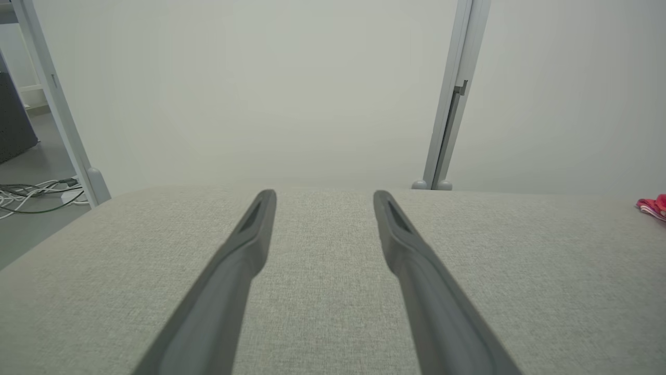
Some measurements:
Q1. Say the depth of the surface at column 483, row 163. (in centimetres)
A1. about 69.0 cm

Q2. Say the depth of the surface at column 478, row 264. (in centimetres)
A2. about 25.0 cm

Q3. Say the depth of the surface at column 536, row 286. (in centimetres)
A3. about 22.6 cm

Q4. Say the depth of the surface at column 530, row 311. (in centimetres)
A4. about 20.4 cm

